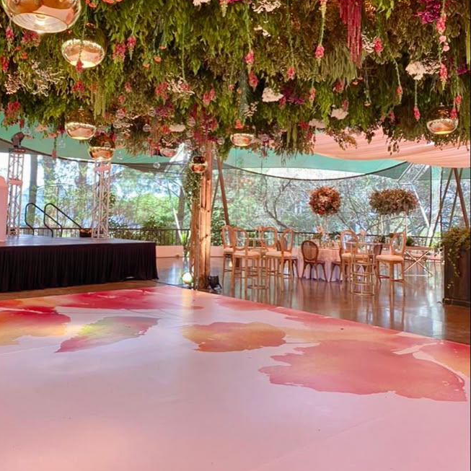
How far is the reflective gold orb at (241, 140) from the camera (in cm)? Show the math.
Edges: (230, 140), (254, 140)
True size ≈ 31.7 cm
Size in the image = 254 - 230 = 24 px
Focal length ≈ 520 px
Distance = focal length * true size / size in the image = 520 * 31.7 / 24 = 686.8 cm
